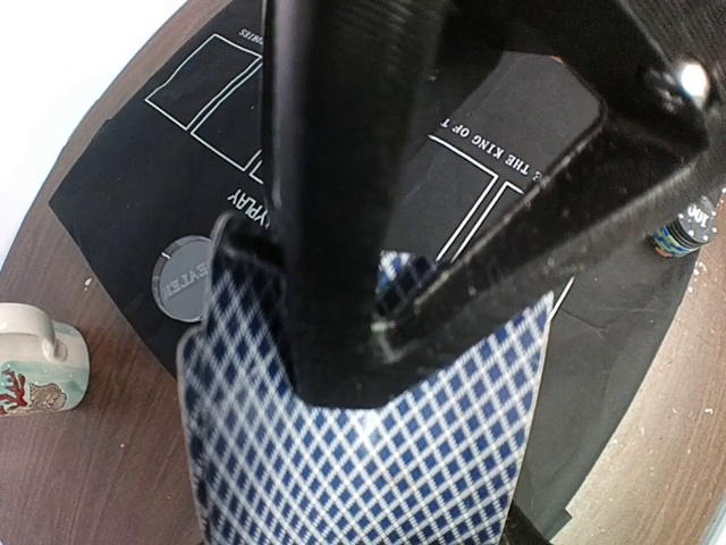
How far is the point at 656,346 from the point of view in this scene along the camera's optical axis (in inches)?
7.75

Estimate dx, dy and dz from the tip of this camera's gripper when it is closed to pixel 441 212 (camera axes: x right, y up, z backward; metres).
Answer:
(0.042, 0.097, -0.143)

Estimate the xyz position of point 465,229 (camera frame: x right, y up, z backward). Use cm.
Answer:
(5.7, 3.4, -23.2)

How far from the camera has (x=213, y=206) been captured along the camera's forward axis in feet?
0.849

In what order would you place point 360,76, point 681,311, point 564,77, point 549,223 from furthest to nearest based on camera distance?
point 564,77 → point 681,311 → point 549,223 → point 360,76

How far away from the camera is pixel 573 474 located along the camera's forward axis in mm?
183

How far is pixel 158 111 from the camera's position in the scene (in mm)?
284

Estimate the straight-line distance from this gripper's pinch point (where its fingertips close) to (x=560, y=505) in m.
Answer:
0.158

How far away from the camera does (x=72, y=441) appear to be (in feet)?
0.779

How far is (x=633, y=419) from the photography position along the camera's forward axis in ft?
0.630

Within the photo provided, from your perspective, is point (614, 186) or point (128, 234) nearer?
point (614, 186)

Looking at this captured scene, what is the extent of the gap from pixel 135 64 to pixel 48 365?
34.1 cm

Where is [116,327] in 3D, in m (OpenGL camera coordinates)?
(-0.204, -0.034, -0.254)

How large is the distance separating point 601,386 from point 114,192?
39.5 centimetres

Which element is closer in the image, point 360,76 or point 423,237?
point 360,76

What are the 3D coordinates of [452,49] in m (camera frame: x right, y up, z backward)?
(0.020, 0.060, -0.084)

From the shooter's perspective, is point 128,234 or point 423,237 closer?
point 423,237

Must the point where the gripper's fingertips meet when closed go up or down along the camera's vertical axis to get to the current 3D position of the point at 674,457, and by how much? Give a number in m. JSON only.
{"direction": "down", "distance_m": 0.062}

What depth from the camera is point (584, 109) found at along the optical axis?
23.9 cm

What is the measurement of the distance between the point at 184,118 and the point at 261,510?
1.070ft

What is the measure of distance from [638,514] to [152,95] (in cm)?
51.5

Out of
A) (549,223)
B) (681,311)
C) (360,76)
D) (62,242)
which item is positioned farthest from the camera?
(62,242)

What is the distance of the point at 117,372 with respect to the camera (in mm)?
245

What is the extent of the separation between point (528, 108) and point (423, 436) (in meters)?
0.267

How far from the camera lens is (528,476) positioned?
0.188 meters

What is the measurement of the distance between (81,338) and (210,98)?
232mm

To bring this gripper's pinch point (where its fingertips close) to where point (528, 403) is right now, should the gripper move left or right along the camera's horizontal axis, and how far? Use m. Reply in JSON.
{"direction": "right", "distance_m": 0.023}
